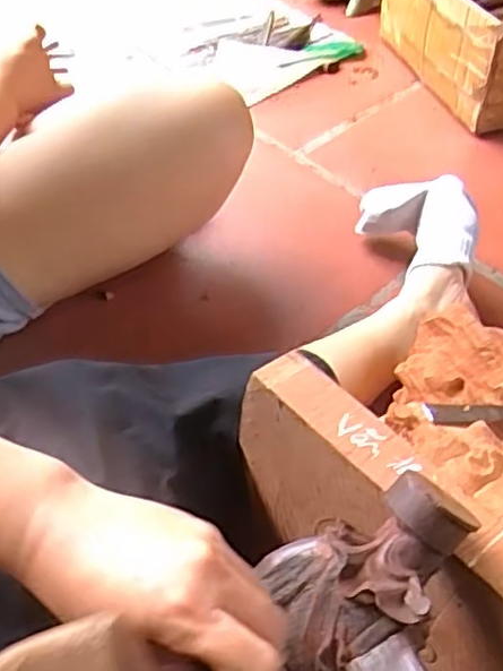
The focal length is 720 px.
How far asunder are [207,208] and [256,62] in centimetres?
47.6

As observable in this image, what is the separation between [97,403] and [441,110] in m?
0.785

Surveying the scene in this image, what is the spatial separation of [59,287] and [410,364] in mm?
373

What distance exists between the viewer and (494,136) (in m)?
1.031

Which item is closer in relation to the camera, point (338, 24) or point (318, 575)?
point (318, 575)

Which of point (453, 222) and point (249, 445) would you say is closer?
point (249, 445)

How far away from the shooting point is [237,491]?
566mm

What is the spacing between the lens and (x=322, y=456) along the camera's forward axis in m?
0.445

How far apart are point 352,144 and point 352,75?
7.76 inches

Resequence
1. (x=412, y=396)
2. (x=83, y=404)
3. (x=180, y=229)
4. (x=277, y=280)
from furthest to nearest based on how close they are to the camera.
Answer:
(x=277, y=280) > (x=180, y=229) > (x=412, y=396) > (x=83, y=404)

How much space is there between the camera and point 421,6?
1.065 metres

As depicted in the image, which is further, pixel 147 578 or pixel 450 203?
pixel 450 203

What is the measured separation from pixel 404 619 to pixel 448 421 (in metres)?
0.213

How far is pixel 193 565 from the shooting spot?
0.975 feet

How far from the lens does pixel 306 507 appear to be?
48.4 centimetres

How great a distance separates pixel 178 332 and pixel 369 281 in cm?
23.3

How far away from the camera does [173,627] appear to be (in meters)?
0.283

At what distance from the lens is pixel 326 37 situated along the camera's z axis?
1230 millimetres

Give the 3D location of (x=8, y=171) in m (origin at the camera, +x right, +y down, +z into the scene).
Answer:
(-0.228, -0.153, 0.705)

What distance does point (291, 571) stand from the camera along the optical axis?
0.376 metres

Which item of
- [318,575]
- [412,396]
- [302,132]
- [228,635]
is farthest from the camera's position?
[302,132]

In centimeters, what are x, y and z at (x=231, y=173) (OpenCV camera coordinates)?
(-2.0, -16.3, 74.8)

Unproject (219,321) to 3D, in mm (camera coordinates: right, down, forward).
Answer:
(-36, -15, 837)
